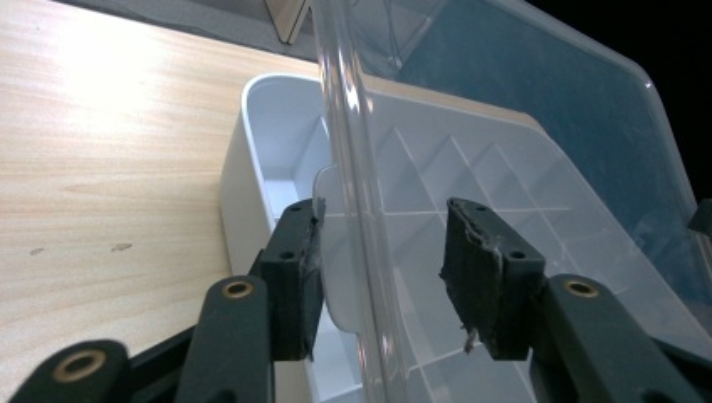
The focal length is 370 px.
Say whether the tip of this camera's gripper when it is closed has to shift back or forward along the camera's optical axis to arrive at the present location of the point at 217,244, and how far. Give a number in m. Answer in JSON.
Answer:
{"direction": "forward", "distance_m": 0.099}

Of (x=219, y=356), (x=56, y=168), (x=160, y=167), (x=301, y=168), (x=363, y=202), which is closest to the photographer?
(x=219, y=356)

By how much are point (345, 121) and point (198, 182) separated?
0.17 meters

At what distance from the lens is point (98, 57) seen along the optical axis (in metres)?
0.25

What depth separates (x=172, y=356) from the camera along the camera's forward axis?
0.06 metres

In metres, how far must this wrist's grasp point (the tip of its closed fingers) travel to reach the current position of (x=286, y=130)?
0.14

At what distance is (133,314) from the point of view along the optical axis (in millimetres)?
171

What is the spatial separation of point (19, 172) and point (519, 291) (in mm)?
232

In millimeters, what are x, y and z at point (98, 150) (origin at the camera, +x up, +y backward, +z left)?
(30, -209, 149)

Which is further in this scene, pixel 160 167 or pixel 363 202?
pixel 160 167

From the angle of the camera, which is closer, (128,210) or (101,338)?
(101,338)

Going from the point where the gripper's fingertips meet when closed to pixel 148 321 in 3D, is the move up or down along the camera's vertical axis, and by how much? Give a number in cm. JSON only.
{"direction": "down", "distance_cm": 5.0}

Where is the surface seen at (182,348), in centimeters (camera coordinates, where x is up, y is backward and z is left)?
(-2.6, -6.4, 3.1)

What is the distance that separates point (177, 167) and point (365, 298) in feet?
0.63

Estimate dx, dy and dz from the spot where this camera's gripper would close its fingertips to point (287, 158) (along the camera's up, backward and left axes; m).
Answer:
(0.037, -0.133, 0.056)

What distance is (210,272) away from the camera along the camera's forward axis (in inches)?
7.89

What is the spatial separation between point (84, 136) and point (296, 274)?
20.6cm

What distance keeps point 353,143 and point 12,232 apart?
17.7 cm

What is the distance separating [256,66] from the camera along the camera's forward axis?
12.90 inches

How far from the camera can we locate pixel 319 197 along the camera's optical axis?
0.307 feet

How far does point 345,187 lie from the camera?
87 mm

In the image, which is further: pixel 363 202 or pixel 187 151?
pixel 187 151

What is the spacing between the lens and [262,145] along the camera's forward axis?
8.93 inches

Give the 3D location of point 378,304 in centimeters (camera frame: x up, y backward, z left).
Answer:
(-2.2, -7.9, -0.5)

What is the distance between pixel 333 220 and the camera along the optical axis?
0.09 metres

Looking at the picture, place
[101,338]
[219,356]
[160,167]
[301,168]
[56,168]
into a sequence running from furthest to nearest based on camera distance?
[301,168]
[160,167]
[56,168]
[101,338]
[219,356]
